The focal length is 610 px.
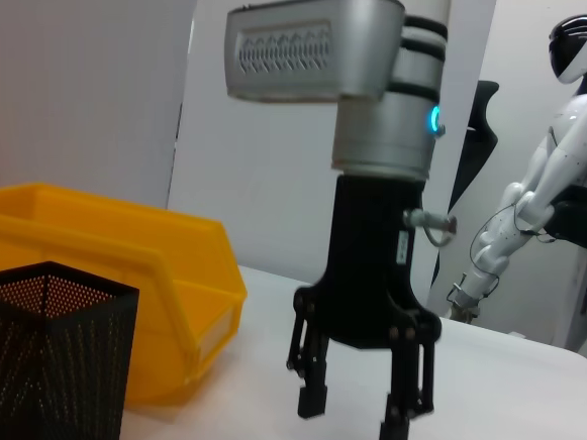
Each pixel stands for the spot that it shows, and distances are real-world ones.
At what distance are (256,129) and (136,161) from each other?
17.4cm

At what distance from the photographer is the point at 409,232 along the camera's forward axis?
0.364 meters

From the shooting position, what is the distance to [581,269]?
2.015 m

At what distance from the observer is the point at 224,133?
88.7 cm

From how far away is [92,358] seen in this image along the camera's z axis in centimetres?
34.5

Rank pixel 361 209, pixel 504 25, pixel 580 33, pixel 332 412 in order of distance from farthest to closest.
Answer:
pixel 504 25 > pixel 580 33 > pixel 332 412 > pixel 361 209

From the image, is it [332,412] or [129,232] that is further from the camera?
[129,232]

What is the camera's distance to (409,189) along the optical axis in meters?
0.358

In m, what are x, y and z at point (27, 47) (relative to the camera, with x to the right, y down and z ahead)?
(-0.246, -0.160, 0.577)

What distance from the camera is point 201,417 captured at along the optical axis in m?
0.458

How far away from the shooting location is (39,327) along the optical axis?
31.2 cm

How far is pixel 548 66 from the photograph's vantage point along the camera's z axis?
236.0cm

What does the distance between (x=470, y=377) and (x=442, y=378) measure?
0.035 m

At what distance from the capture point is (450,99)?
0.825 metres

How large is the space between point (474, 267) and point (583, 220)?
0.365 meters

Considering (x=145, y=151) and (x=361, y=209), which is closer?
(x=361, y=209)

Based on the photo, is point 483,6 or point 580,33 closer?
point 483,6

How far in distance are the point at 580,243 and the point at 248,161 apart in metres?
1.420

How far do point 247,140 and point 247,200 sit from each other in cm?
8.7

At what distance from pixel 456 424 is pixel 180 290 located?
264 millimetres

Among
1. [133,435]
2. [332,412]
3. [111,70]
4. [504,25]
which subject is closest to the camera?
[133,435]

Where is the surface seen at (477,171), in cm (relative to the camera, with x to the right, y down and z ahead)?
(67.1, -17.9, 225.5)

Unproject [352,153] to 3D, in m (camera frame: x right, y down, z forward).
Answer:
(0.034, -0.038, 0.356)
